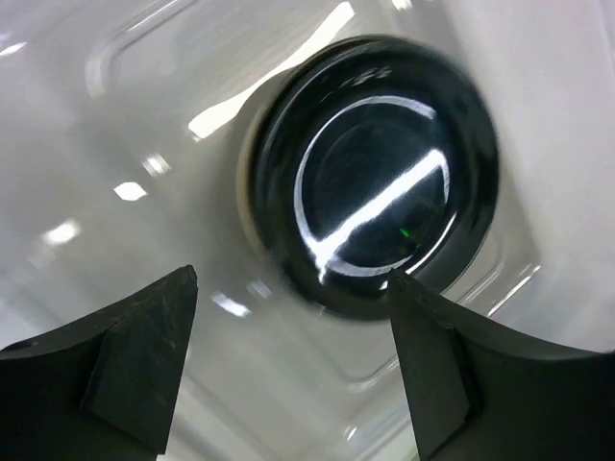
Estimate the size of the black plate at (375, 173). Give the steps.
Actual size ≈ 15.1 cm
Edges: (310, 300), (438, 55)
Apparent size = √((438 − 310)² + (300 − 55)²) = 276 px
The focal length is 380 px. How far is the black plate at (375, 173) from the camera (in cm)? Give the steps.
Distance = focal length × actual size / apparent size = 380 × 15.1 / 276 = 20.8 cm
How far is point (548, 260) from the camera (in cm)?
34.8
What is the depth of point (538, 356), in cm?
6.2
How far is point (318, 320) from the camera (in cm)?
27.8
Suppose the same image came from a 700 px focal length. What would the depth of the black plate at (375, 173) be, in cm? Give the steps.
Distance = focal length × actual size / apparent size = 700 × 15.1 / 276 = 38.3 cm
